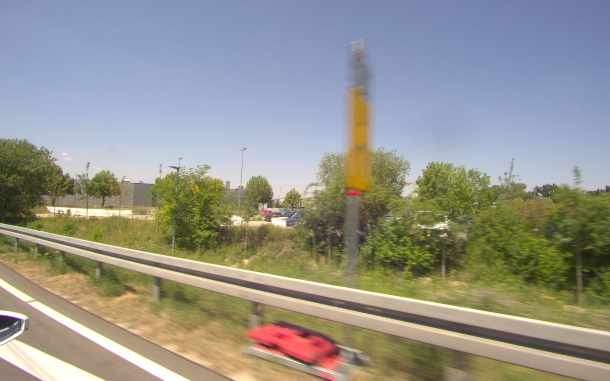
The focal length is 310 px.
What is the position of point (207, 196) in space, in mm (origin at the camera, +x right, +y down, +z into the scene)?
(-5546, -8, 17704)

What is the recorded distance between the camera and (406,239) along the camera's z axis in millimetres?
12914

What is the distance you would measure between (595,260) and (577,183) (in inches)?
108

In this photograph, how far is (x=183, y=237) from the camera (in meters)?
18.6

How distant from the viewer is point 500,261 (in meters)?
12.0

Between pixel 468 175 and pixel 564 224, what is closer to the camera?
pixel 564 224

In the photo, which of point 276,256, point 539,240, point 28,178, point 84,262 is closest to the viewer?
point 84,262

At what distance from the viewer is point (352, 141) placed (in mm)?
2527

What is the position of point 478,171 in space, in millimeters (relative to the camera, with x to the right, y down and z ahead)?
(24623, -3321, 44316)

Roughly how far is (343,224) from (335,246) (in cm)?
118

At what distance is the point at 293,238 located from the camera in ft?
55.4

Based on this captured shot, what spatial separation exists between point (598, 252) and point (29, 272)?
16.0 meters

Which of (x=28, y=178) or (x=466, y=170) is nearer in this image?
(x=28, y=178)

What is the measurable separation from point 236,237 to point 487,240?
1288cm

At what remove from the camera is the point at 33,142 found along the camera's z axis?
29.7 m

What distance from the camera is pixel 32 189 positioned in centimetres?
2824

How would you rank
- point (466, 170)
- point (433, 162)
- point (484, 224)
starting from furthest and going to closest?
point (433, 162), point (466, 170), point (484, 224)

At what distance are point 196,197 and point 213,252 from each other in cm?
319

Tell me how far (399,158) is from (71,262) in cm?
2886

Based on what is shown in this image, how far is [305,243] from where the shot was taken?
630 inches

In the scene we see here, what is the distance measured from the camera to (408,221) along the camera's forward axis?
40.9ft

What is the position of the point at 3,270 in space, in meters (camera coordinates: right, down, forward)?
(-6.53, 1.55, 6.75)

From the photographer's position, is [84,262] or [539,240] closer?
[84,262]
